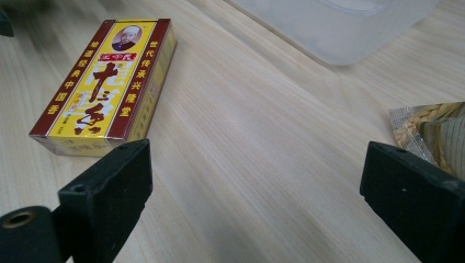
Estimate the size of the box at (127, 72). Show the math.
True span ≈ 12.5 cm
Edge pixels: (73, 155), (163, 18)
Span in the image = sqrt((163 - 73)^2 + (155 - 18)^2) = 164 px
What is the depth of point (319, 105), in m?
0.168
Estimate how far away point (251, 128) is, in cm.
16.1
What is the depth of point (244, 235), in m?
0.123
